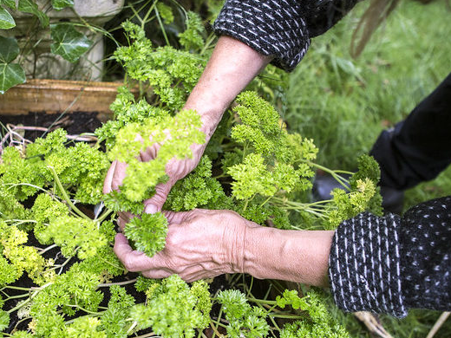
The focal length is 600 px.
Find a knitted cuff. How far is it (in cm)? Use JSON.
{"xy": [367, 265], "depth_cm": 52.3}
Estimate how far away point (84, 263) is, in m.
0.585
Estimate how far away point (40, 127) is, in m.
0.715
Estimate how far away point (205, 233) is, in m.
0.554
